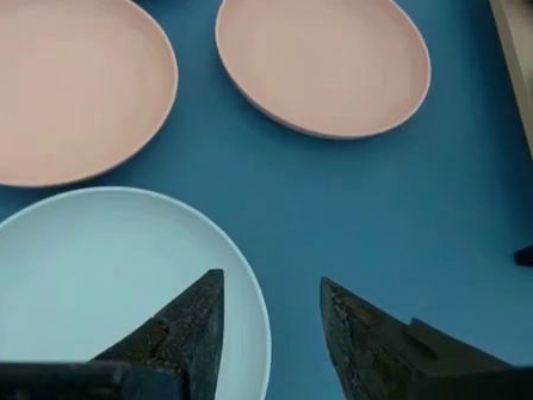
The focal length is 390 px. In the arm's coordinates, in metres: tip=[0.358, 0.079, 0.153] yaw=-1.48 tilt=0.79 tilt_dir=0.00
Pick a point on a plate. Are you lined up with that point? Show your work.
Plate: at (35, 81)
Going straight down, the gripper lands at: (224, 345)
Error right in the image: about -0.151 m
Error up in the image: about 0.192 m
Image right, in the arm's axes = (cos(yaw), sin(yaw)) = (cos(-1.48), sin(-1.48)) = (0.091, -0.996)
Image up, in the arm's axes = (-sin(yaw), cos(yaw)) = (0.996, 0.091)
Move = error right * image right + error up * image up = -0.151 * (0.091, -0.996) + 0.192 * (0.996, 0.091) = (0.177, 0.168) m
Target = tip + move = (0.358, 0.079) + (0.177, 0.168) = (0.535, 0.247) m
Distance to move = sqrt(0.177^2 + 0.168^2) = 0.244 m
Lined up (within 0.02 m)? 0.244 >= 0.02, so no
